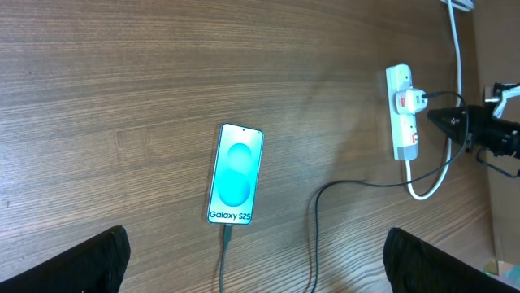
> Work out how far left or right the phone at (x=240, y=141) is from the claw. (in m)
0.029 m to the left
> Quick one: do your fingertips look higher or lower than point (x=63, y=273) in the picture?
higher
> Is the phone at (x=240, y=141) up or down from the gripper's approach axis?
down
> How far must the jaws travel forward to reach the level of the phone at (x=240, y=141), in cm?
around 28.8 cm
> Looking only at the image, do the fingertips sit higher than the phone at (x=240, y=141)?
no
